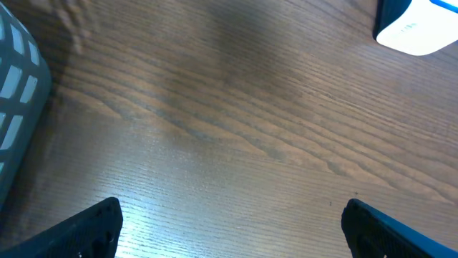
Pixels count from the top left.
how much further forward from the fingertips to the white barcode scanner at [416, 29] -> 23.3 centimeters.
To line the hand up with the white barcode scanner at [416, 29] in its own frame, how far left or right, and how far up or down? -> Move the gripper 22.4 centimeters right and 5.8 centimeters up.
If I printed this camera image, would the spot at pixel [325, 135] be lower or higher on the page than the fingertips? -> The spot at pixel [325, 135] is higher in the camera image.
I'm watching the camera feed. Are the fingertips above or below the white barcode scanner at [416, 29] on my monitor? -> The fingertips appear below the white barcode scanner at [416, 29] in the camera image.
